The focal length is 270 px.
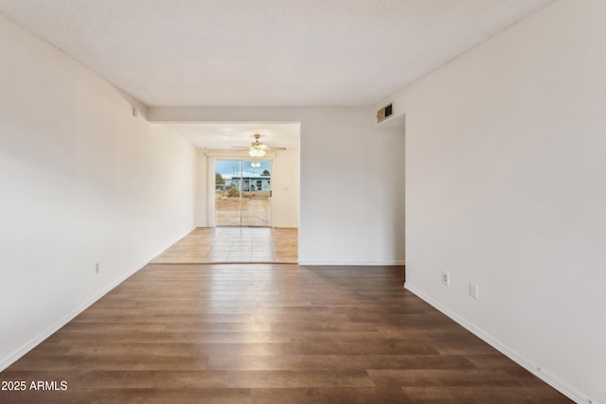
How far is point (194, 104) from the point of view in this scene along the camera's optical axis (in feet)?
12.8

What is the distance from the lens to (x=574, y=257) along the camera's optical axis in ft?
5.09

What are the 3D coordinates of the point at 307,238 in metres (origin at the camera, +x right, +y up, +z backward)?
(0.06, -0.56, -4.17)

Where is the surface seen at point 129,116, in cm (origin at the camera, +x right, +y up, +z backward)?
(-221, 109, -349)

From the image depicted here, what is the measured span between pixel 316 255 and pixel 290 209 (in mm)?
4371

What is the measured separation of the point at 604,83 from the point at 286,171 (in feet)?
24.1

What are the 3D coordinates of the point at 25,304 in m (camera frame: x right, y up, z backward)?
(-1.97, -0.73, -1.95)

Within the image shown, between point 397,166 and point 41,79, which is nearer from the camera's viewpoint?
point 41,79

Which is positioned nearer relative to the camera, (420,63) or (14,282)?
(14,282)

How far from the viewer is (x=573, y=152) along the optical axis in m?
1.56

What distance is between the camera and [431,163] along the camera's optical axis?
2.82m

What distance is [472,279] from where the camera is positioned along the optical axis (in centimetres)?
228

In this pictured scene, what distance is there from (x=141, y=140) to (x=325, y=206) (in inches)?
111

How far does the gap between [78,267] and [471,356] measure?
334 centimetres

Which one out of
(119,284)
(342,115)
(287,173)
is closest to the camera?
(119,284)

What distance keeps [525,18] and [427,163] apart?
52.9 inches

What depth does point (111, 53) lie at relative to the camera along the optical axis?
7.78 ft

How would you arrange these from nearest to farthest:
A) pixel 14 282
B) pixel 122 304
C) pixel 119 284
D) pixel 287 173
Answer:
pixel 14 282 < pixel 122 304 < pixel 119 284 < pixel 287 173

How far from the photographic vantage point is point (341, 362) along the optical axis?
1846mm

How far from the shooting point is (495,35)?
206 centimetres

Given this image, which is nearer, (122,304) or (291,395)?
(291,395)

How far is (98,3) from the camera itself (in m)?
1.71

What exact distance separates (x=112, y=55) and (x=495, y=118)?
10.5ft
